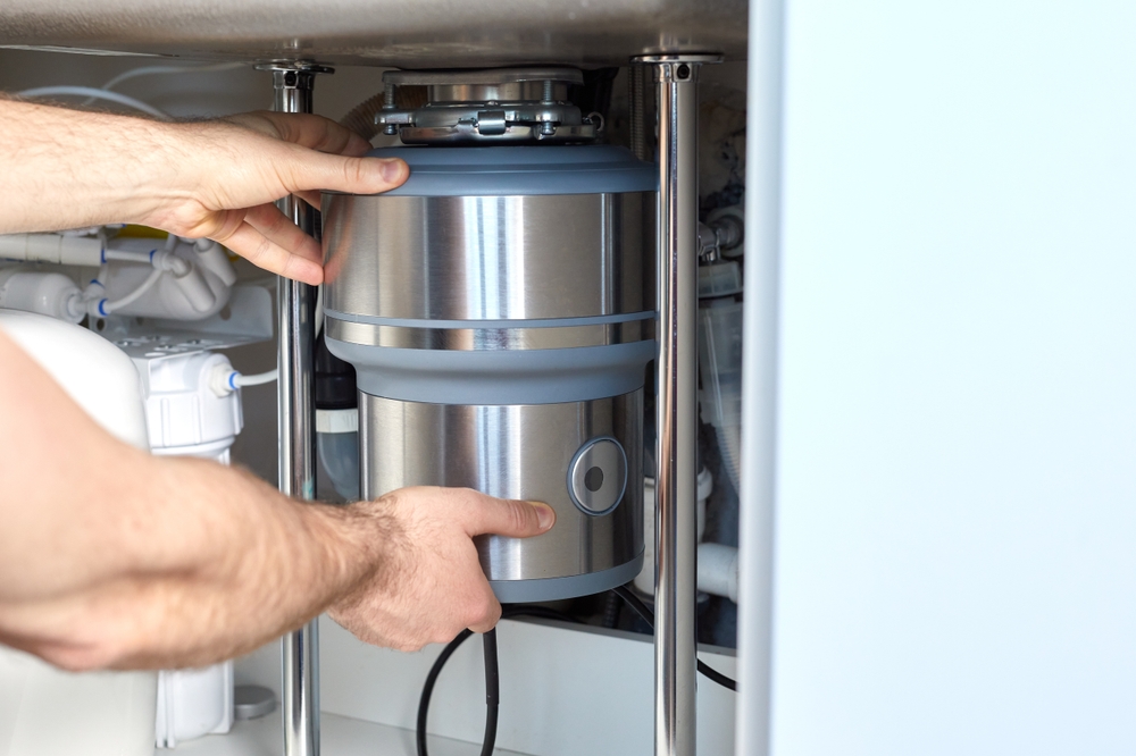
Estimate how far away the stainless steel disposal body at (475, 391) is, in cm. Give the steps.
Edges: (503, 145), (503, 603)
True span ≈ 29.7 cm
Apparent span = 603 - 145 = 458 px
Focal length ≈ 1040 px
Depth = focal length * true span / apparent span = 1040 * 29.7 / 458 = 67.4 cm
